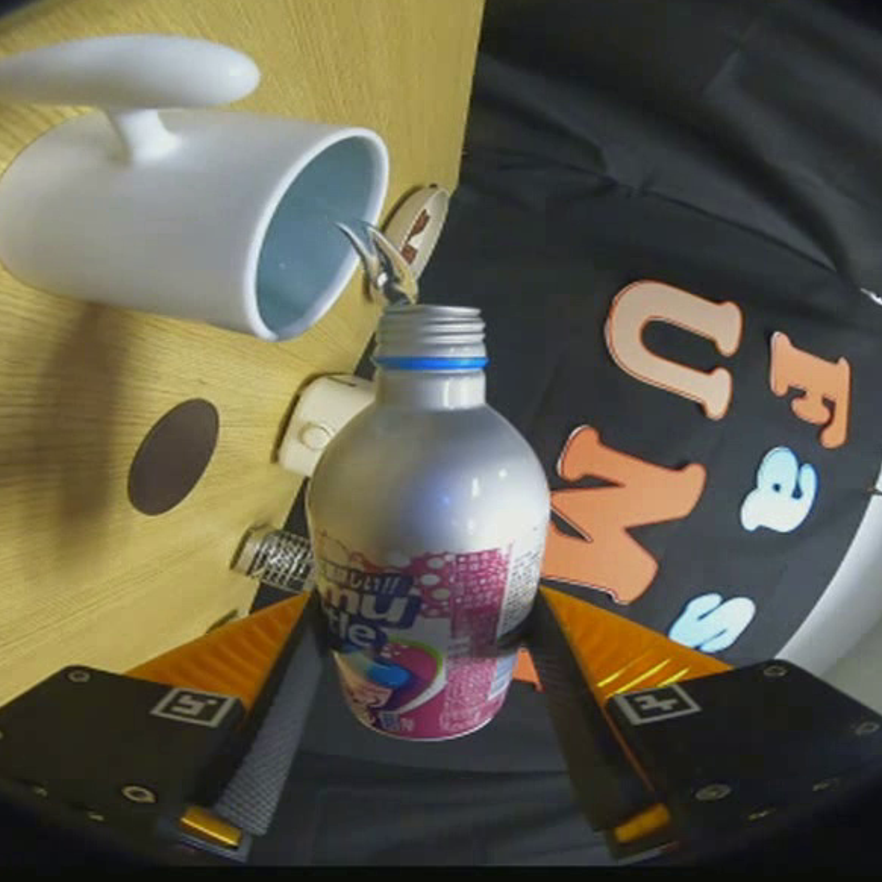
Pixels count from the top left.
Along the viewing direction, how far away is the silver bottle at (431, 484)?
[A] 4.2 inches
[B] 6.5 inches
A

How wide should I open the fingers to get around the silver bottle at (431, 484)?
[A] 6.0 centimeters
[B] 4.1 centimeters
A

